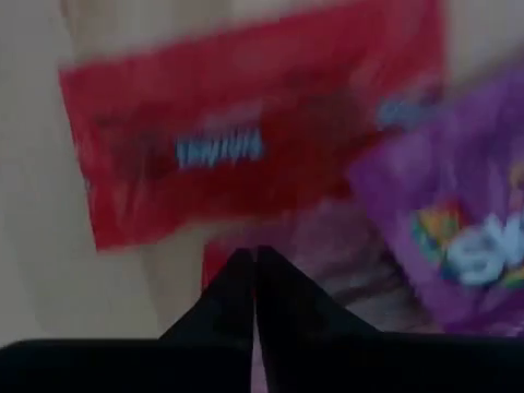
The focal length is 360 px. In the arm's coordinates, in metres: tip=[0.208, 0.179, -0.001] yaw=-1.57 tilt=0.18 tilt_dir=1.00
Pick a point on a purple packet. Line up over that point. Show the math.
Purple packet: at (471, 228)
Spot straight below the gripper: (248, 248)
Error right in the image ≈ 0.060 m
Error up in the image ≈ 0.015 m
Image right, in the arm's axes = (cos(yaw), sin(yaw)) = (cos(-1.57), sin(-1.57)) = (0.001, -1.000)
Image up, in the arm's axes = (-sin(yaw), cos(yaw)) = (1.000, 0.001)
Move = error right × image right + error up × image up = 0.060 × (0.001, -1.000) + 0.015 × (1.000, 0.001) = (0.015, -0.060) m
Goal = tip + move = (0.208, 0.179) + (0.015, -0.060) = (0.223, 0.119) m
Distance to move = √(0.015² + (-0.060)²) = 0.062 m
Lined up before moving (within 0.02 m)? 0.062 ≥ 0.02, so no
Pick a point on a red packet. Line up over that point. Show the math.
Red packet: at (243, 130)
Spot straight below the gripper: (248, 248)
Error right in the image ≈ -0.002 m
Error up in the image ≈ 0.039 m
Image right, in the arm's axes = (cos(yaw), sin(yaw)) = (cos(-1.57), sin(-1.57)) = (0.001, -1.000)
Image up, in the arm's axes = (-sin(yaw), cos(yaw)) = (1.000, 0.001)
Move = error right × image right + error up × image up = -0.002 × (0.001, -1.000) + 0.039 × (1.000, 0.001) = (0.039, 0.002) m
Goal = tip + move = (0.208, 0.179) + (0.039, 0.002) = (0.247, 0.181) m
Distance to move = √(0.039² + 0.002²) = 0.039 m
Lined up before moving (within 0.02 m)? 0.039 ≥ 0.02, so no
